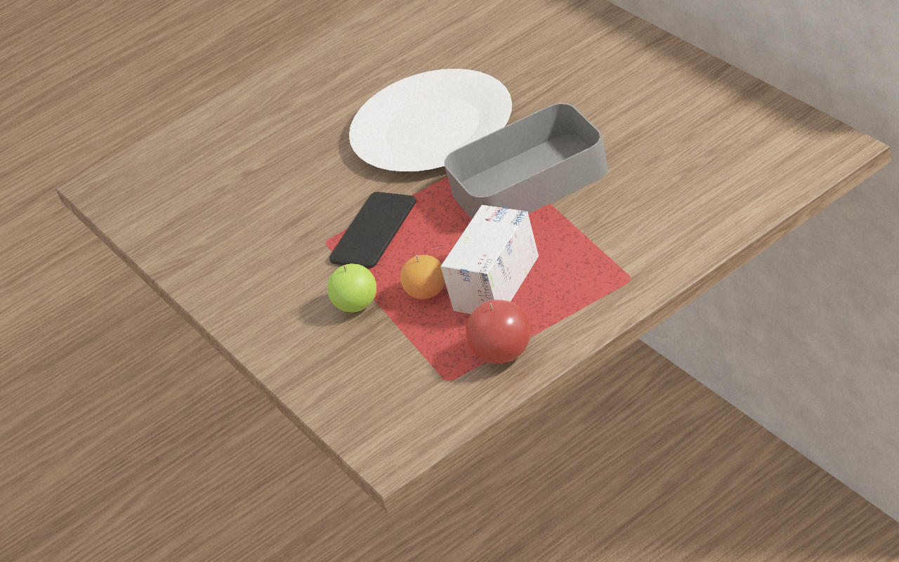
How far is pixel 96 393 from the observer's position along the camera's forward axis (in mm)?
3831

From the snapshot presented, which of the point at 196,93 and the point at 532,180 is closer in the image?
the point at 532,180

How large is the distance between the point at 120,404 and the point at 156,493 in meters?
0.295

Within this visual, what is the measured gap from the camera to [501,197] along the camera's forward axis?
2.452 m

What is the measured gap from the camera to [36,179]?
4491 mm

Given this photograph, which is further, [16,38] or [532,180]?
[16,38]

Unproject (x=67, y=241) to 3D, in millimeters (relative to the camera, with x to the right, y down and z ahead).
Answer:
(-907, -94, 4266)

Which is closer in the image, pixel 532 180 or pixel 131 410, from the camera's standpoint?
pixel 532 180

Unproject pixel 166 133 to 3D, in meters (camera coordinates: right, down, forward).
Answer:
(-0.447, -0.234, 2.838)

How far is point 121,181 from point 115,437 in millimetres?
1079

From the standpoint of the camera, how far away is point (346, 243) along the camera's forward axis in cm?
251.6

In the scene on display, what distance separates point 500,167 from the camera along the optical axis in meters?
2.577

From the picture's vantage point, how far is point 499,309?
2.241 m

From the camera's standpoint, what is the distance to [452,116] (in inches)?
106.04

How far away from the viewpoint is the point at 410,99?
9.008 feet

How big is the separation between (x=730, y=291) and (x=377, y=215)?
0.862m

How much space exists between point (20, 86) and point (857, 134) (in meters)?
2.953

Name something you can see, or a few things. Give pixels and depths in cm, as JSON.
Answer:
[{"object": "box", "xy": [489, 258], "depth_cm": 230.9}, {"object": "bin", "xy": [528, 161], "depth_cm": 257.2}]
